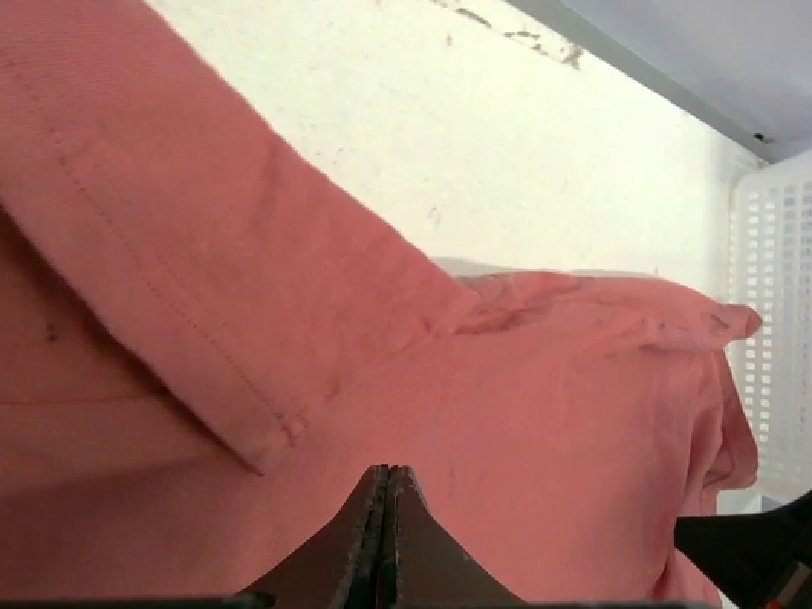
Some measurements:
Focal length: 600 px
Prompt: Camera view: the cloth at column 185, row 340 left or right of the gripper?
a) left b) right
Response: a

Prompt: Is the cloth at column 185, row 340 beyond where the jaws end up after a 40 mm advance along their pointing direction?
a) No b) Yes
Response: a

